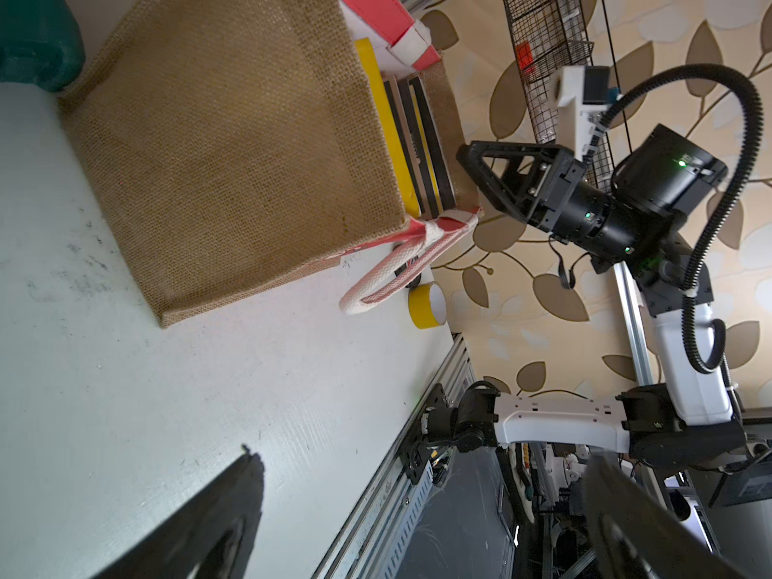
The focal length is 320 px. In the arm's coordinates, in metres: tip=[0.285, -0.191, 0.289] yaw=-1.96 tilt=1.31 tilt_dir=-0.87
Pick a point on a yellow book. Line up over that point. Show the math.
Yellow book: pixel (407, 177)
Spot straight below the gripper: (59, 490)
Gap right in the picture ~ 0.103 m
Gap up in the picture ~ 0.274 m
Picture right, in the arm's axes = (cos(yaw), sin(yaw)) = (cos(-1.96), sin(-1.96)) = (-0.379, -0.925)
Picture up, in the arm's axes = (-sin(yaw), cos(yaw)) = (0.925, -0.379)
Move = gap right * picture right + gap up * picture up = 0.103 * (-0.379, -0.925) + 0.274 * (0.925, -0.379) = (0.214, -0.199) m
Goal = tip + move = (0.285, -0.191) + (0.214, -0.199) = (0.499, -0.390) m
Length of the move = sqrt(0.214**2 + (-0.199)**2) = 0.292 m
Lined up already (within 0.02 m)? 0.292 >= 0.02, so no
